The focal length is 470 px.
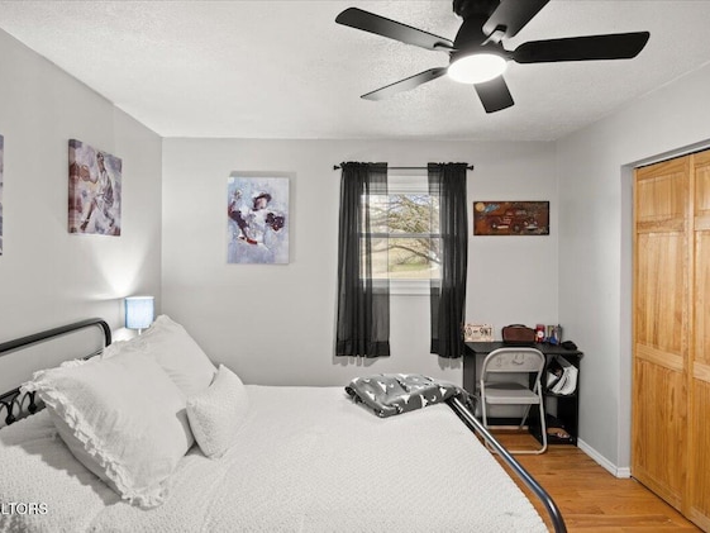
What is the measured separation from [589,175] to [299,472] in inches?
127

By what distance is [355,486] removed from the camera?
1787 millimetres

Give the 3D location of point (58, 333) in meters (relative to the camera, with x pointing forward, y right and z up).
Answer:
(2.41, -1.57, -0.36)

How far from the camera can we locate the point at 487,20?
1.65m

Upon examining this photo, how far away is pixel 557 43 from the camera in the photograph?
5.68 feet

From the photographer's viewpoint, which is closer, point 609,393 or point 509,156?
point 609,393

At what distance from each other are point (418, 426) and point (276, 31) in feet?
6.76

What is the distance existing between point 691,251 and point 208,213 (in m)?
3.58

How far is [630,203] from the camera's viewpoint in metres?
3.35

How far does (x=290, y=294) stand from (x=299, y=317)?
22 centimetres

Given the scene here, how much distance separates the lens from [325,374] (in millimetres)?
4235

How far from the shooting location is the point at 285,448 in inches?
82.8

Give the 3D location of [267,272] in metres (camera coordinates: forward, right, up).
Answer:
(4.20, -0.79, -0.06)

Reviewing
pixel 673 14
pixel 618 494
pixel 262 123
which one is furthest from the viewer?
pixel 262 123

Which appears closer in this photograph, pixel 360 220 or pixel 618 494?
pixel 618 494

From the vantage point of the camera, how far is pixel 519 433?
13.7 feet

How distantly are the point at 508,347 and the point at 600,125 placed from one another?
1839 mm

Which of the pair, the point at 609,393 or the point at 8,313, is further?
the point at 609,393

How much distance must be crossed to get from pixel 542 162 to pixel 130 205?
11.7 ft

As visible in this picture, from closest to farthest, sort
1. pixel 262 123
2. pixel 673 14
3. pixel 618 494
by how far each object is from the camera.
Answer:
pixel 673 14
pixel 618 494
pixel 262 123

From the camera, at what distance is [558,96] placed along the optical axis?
3.09 metres

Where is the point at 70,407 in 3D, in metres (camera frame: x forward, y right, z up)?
(1.59, -0.99, -0.49)

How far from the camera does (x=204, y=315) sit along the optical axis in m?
4.18
